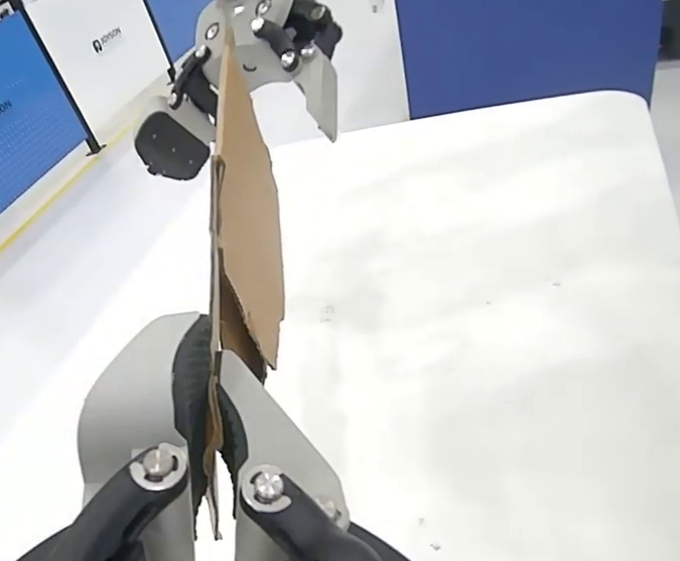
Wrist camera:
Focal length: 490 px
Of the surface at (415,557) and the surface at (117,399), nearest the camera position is the surface at (117,399).
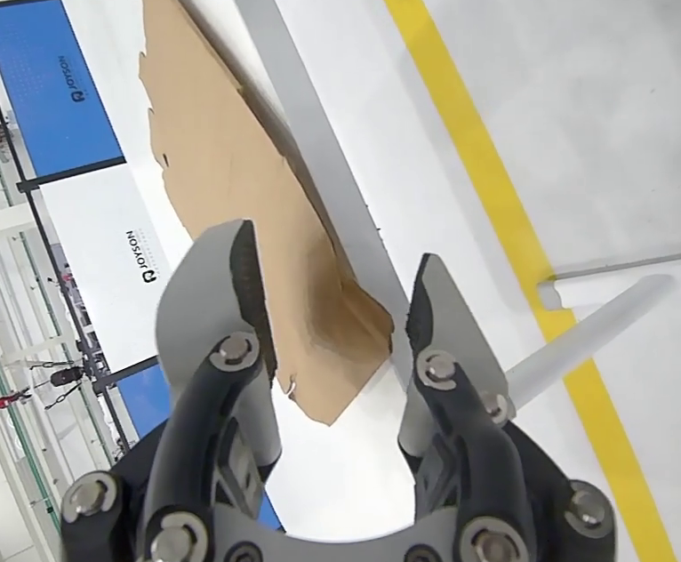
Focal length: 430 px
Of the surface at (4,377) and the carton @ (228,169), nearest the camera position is the carton @ (228,169).
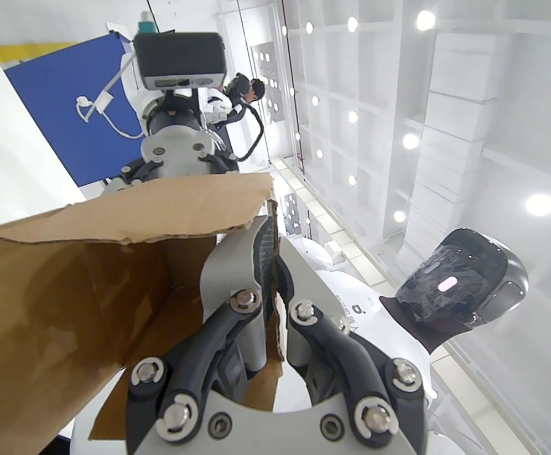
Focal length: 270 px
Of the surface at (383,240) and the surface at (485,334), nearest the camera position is the surface at (485,334).
